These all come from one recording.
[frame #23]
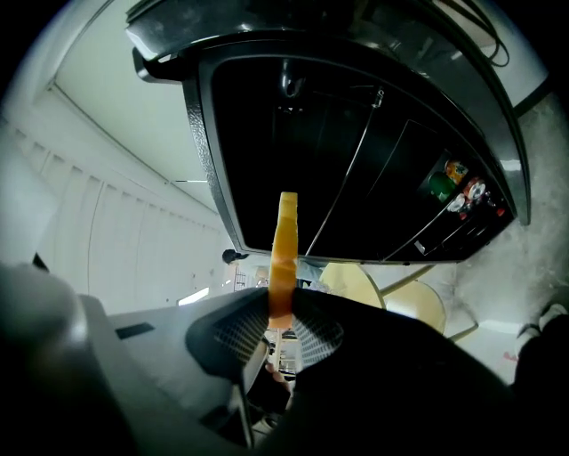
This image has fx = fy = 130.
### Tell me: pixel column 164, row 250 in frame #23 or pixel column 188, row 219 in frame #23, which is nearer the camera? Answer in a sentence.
Between pixel column 164, row 250 in frame #23 and pixel column 188, row 219 in frame #23, the lens is nearest to pixel column 164, row 250 in frame #23.

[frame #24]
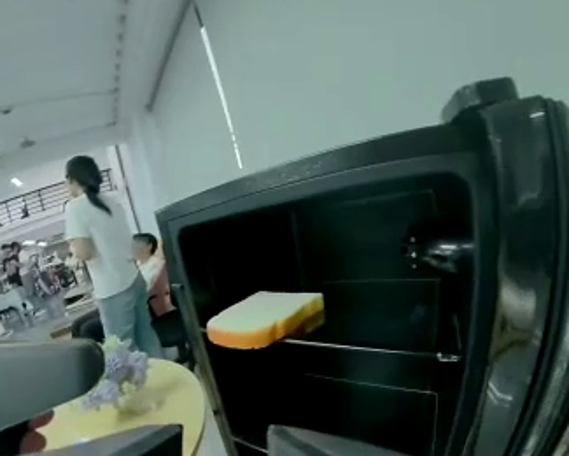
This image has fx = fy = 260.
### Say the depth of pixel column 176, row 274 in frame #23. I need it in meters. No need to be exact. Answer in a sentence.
The camera sees pixel column 176, row 274 in frame #23 at a depth of 2.1 m.

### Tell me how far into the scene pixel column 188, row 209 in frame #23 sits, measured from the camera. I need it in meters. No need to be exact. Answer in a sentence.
The distance between the lens and pixel column 188, row 209 in frame #23 is 2.1 m.

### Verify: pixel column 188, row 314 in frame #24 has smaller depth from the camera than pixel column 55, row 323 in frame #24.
Yes

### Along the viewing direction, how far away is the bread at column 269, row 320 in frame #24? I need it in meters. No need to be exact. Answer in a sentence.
By my estimate, the bread at column 269, row 320 in frame #24 is 0.3 m from the camera.

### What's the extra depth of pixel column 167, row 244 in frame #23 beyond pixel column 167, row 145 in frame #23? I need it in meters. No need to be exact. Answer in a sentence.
Taking pixel column 167, row 145 in frame #23 as the reference, pixel column 167, row 244 in frame #23 is farther away by 1.1 m.

